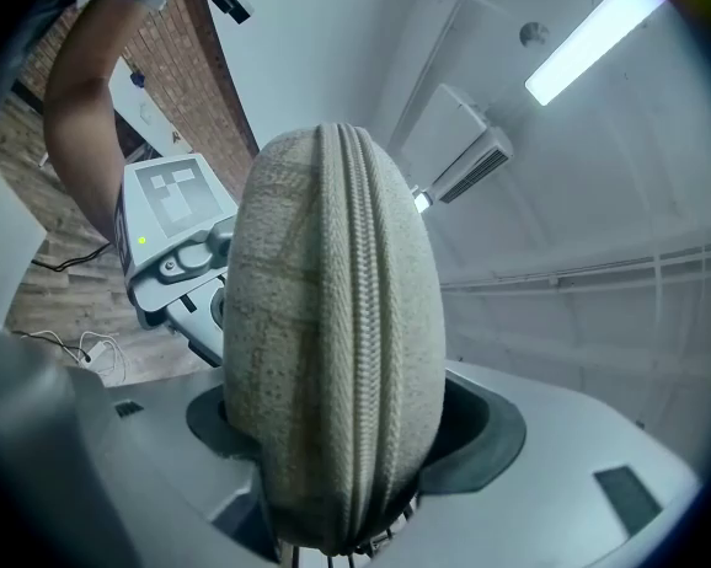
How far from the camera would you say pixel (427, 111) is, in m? 1.21
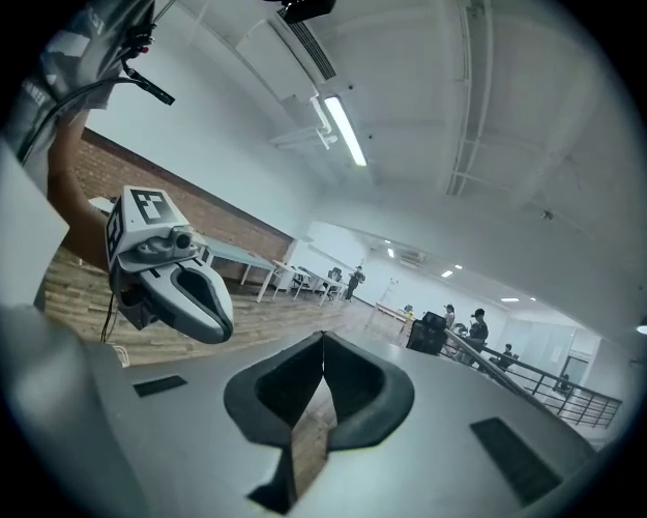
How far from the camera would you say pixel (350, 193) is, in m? 3.76
